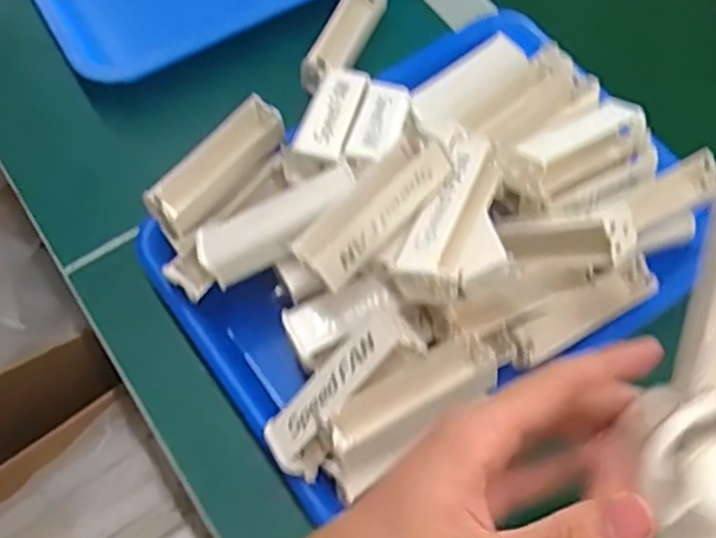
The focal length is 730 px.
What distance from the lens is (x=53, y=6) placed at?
57.1 cm

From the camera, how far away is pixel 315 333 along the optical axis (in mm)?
420

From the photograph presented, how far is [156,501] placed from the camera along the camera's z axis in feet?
2.60

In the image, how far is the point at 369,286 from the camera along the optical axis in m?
0.43

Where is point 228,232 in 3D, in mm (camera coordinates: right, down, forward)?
(-76, -21, 433)

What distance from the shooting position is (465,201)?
40.5cm

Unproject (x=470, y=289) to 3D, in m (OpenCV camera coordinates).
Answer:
(0.063, 0.011, 0.407)

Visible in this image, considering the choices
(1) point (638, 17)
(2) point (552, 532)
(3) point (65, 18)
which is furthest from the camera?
(1) point (638, 17)

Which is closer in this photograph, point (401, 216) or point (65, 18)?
point (401, 216)

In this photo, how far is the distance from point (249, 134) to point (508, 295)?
19.7 cm

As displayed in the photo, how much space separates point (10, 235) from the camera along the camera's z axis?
883mm

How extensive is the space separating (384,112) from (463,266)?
0.14 meters

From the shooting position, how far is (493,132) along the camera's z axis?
473 mm

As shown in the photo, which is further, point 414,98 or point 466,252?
point 414,98

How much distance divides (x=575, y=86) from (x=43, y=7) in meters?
0.40

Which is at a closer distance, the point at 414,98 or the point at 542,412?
the point at 542,412

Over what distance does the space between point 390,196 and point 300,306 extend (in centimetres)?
9.0

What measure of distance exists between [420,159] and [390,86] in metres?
0.14

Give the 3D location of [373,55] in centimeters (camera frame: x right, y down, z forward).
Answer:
(1.2, -17.0, 58.1)

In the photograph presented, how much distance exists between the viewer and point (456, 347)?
1.365 ft

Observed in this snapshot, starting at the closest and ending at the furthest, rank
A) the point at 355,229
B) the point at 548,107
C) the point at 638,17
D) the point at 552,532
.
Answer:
the point at 552,532
the point at 355,229
the point at 548,107
the point at 638,17

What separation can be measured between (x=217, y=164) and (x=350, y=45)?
0.15 meters

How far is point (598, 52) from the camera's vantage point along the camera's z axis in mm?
1206
